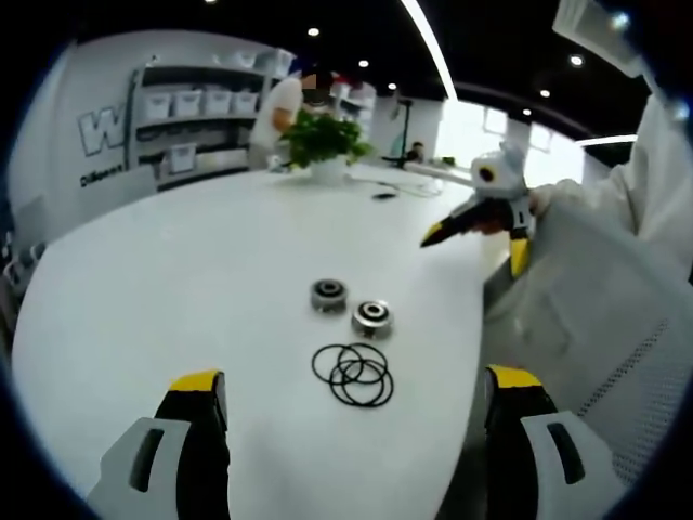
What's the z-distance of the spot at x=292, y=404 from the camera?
0.5 feet
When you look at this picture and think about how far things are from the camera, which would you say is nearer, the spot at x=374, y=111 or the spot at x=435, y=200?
the spot at x=435, y=200
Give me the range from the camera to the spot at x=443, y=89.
11.8 feet
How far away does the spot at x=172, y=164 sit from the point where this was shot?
4.9 feet
